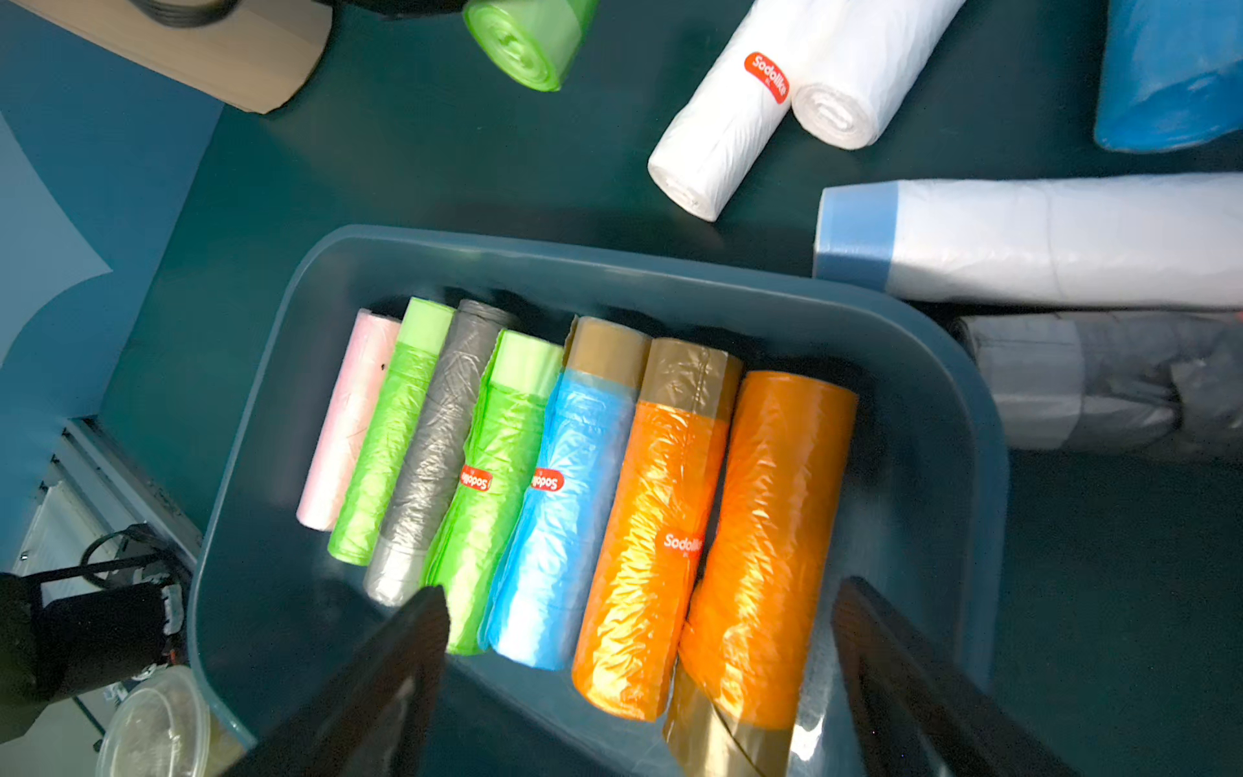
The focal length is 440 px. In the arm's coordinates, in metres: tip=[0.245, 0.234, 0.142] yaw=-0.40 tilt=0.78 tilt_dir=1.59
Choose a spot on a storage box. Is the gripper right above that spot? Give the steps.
Storage box: at (974, 418)
Going straight down, the gripper lands at: (718, 557)
Offset right in the picture ≈ 0.082 m
Offset up in the picture ≈ 0.045 m
Picture right, in the arm's axes = (cos(yaw), sin(yaw)) = (cos(-0.40), sin(-0.40)) = (0.921, -0.389)
Picture up, in the arm's axes = (-sin(yaw), cos(yaw)) = (0.389, 0.921)
Move = offset right * picture right + offset up * picture up = 0.082 * (0.921, -0.389) + 0.045 * (0.389, 0.921) = (0.093, 0.010) m
Target = tip + move = (0.245, 0.234) + (0.093, 0.010) = (0.338, 0.244) m
Length of the move = sqrt(0.093^2 + 0.010^2) = 0.094 m
Lined up (within 0.02 m)? 0.094 >= 0.02, so no
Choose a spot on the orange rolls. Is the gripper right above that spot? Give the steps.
Orange rolls: at (768, 525)
Going straight down, the gripper lands at: (718, 557)
Offset right in the picture ≈ 0.021 m
Offset up in the picture ≈ 0.013 m
Picture right, in the arm's axes = (cos(yaw), sin(yaw)) = (cos(-0.40), sin(-0.40)) = (0.921, -0.389)
Picture up, in the arm's axes = (-sin(yaw), cos(yaw)) = (0.389, 0.921)
Move = offset right * picture right + offset up * picture up = 0.021 * (0.921, -0.389) + 0.013 * (0.389, 0.921) = (0.024, 0.004) m
Target = tip + move = (0.245, 0.234) + (0.024, 0.004) = (0.269, 0.238) m
Length of the move = sqrt(0.024^2 + 0.004^2) = 0.024 m
Lined up (within 0.02 m)? 0.024 >= 0.02, so no
